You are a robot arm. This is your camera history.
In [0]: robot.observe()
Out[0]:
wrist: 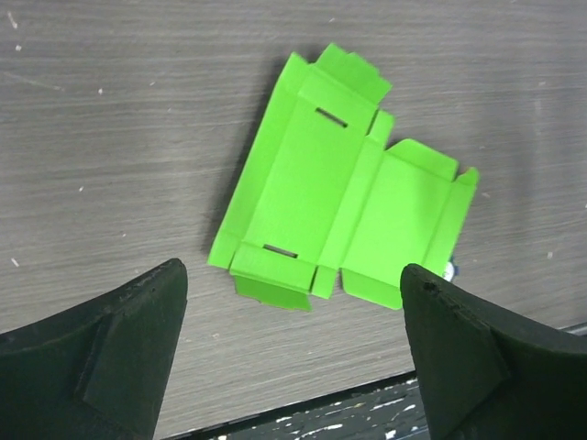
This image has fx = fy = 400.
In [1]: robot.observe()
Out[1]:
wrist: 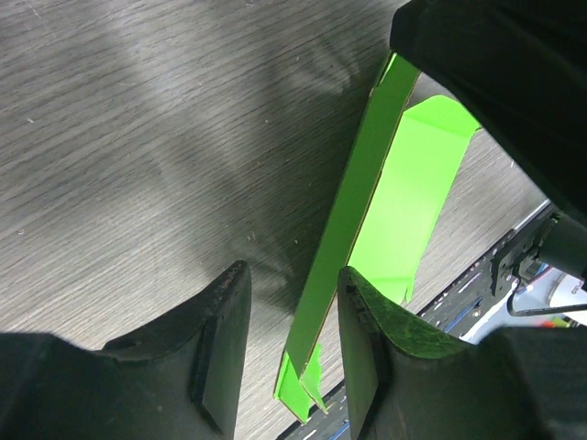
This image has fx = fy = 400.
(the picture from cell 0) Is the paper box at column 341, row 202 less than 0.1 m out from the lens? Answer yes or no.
No.

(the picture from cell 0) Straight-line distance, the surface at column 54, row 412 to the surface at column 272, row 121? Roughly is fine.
Approx. 0.27 m.

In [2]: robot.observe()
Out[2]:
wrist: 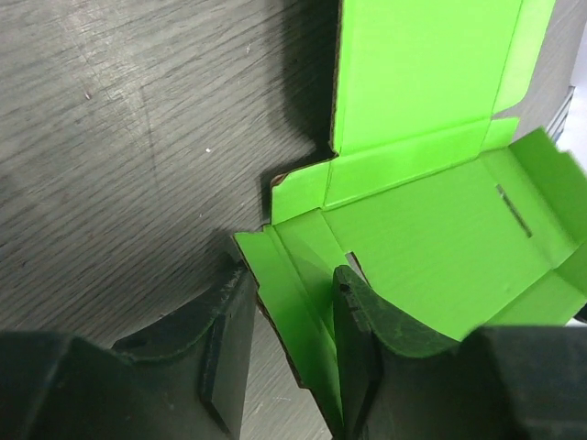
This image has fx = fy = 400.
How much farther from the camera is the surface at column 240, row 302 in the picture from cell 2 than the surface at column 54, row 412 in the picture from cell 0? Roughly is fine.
0.04 m.

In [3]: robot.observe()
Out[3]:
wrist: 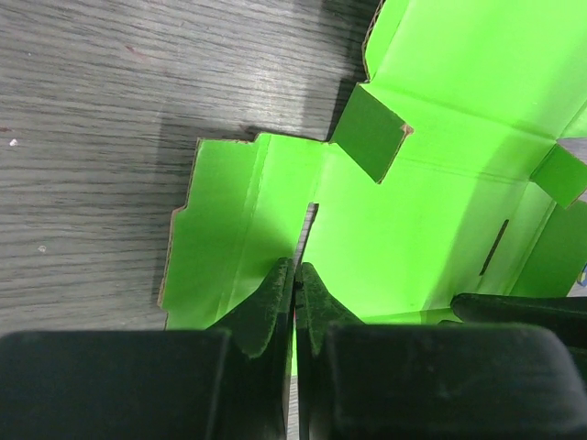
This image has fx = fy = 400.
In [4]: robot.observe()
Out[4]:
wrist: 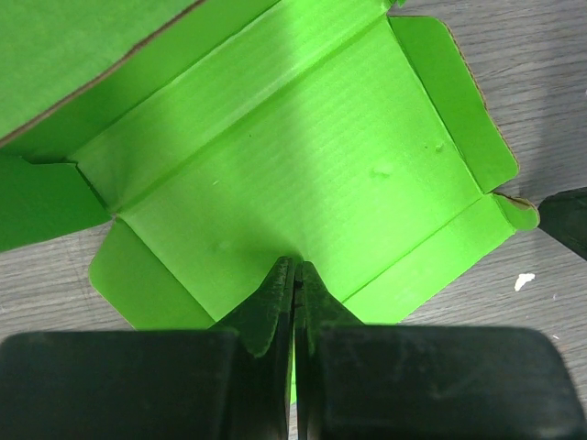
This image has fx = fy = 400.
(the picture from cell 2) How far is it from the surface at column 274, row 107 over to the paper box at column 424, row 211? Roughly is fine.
Approx. 0.10 m.

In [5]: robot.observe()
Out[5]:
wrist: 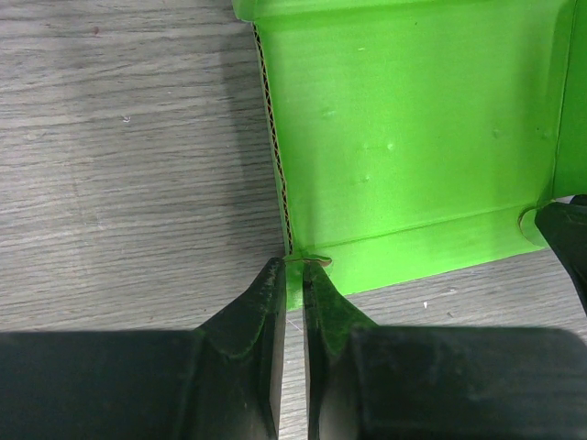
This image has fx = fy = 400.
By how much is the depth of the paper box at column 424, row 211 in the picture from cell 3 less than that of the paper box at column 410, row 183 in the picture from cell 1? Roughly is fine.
0.11 m.

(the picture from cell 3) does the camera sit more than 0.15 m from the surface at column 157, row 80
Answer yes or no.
No.

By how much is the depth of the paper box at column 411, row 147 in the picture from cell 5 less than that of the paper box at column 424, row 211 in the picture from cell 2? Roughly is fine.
0.05 m.

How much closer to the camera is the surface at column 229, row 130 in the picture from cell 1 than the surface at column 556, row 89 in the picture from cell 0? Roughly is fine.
0.24 m.

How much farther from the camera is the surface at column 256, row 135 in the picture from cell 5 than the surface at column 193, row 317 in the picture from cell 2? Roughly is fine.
0.04 m.

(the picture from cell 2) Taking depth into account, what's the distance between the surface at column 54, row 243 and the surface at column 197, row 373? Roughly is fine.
Approx. 0.06 m.

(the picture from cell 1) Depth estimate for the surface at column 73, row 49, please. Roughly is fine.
Approx. 0.14 m.

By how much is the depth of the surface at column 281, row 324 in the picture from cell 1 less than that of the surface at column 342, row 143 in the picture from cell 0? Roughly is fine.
0.08 m.

